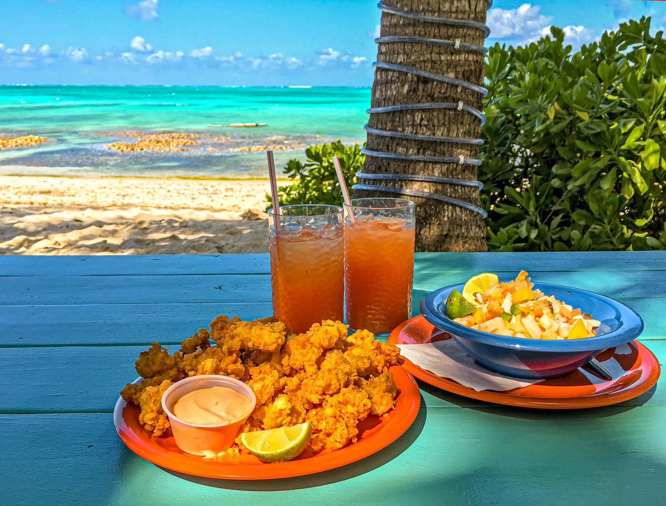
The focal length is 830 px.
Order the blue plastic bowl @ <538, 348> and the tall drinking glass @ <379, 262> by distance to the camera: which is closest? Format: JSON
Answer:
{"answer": "blue plastic bowl"}
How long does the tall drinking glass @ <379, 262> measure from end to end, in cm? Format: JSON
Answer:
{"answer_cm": 13.9}
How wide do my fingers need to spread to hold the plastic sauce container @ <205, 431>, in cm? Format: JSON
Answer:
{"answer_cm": 6.1}
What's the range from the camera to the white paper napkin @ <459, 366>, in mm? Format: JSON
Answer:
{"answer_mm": 741}
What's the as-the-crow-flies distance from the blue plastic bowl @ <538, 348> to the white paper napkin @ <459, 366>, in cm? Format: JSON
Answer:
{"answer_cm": 9.8}
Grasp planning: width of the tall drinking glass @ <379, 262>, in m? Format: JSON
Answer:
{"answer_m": 0.070}
